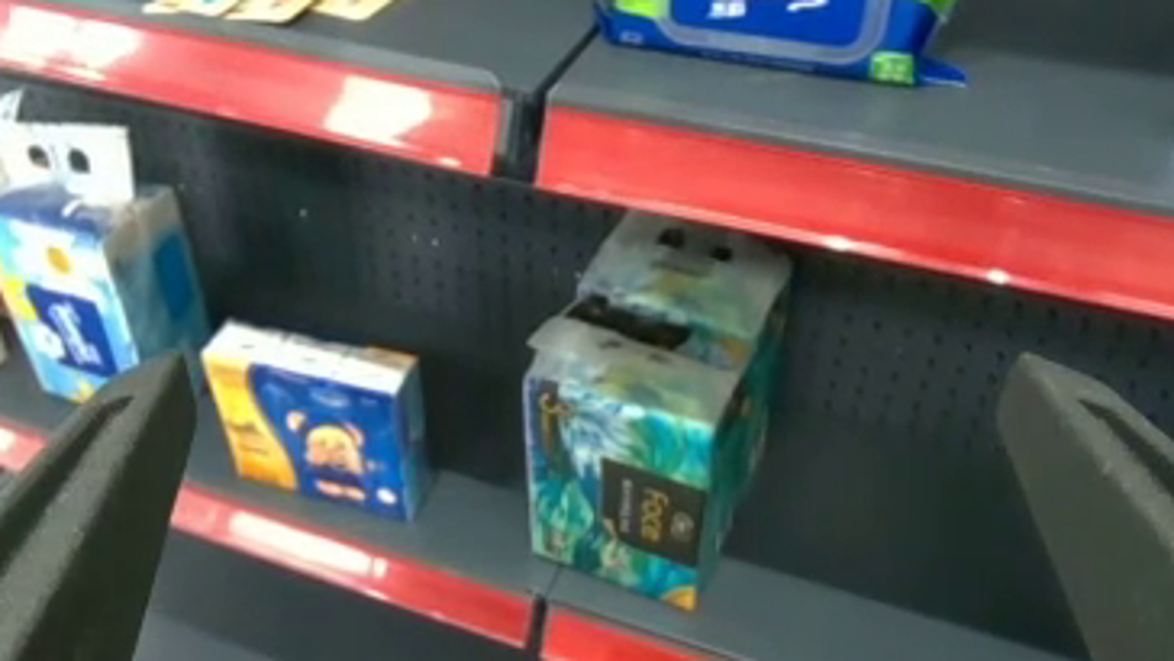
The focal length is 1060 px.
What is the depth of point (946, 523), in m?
0.82
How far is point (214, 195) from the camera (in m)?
0.94
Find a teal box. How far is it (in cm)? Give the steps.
Pixel: (91, 266)
Opposite edges: (4, 296), (193, 280)
Apparent size = √((193 - 4)² + (296 - 280)²) = 190 px
True size ≈ 14.4 cm
Depth = focal length · true size / apparent size = 1060 · 14.4 / 190 = 80.3 cm
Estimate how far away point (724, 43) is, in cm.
52.6
